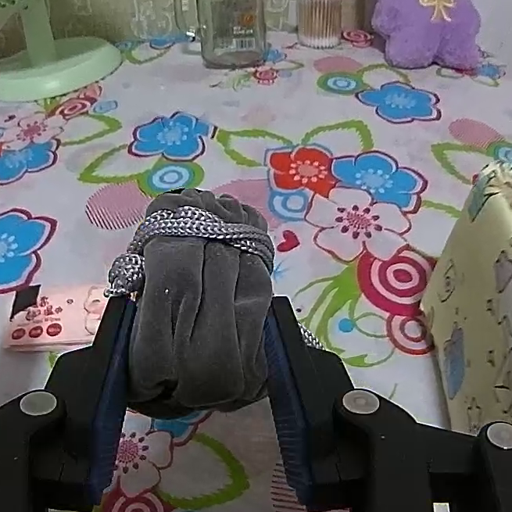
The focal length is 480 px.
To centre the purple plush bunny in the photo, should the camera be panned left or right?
right
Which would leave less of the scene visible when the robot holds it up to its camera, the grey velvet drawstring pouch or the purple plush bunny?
the purple plush bunny
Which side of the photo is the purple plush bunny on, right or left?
right
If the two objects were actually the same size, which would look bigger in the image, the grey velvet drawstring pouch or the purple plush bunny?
the grey velvet drawstring pouch
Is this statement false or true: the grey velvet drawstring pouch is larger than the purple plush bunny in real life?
false
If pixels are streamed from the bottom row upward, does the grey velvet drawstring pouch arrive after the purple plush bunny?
no
